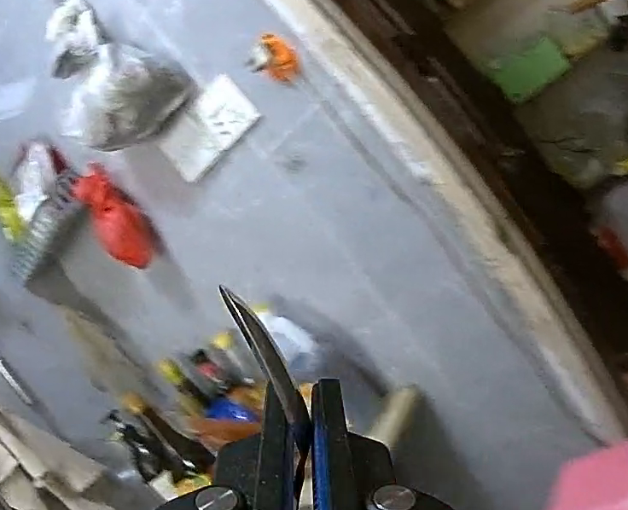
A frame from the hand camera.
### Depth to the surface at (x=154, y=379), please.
About 104.9 cm.

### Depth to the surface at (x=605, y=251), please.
About 139.4 cm.

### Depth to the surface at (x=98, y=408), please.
About 97.2 cm.

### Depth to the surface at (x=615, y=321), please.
About 137.0 cm.

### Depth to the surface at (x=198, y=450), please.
About 83.3 cm.

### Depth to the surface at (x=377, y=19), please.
About 135.5 cm.

